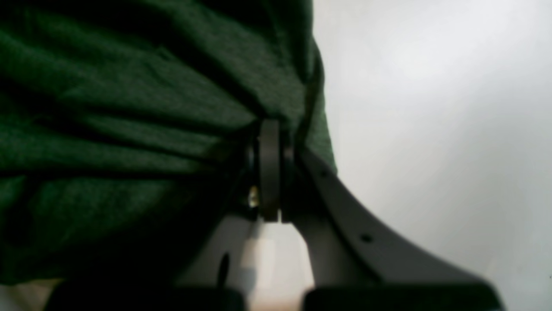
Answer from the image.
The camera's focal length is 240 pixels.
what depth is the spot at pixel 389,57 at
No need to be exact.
approx. 117 mm

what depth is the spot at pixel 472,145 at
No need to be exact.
approx. 126 mm

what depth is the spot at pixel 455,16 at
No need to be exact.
approx. 118 mm

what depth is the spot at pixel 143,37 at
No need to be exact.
approx. 96 mm

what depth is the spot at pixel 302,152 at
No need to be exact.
approx. 98 mm

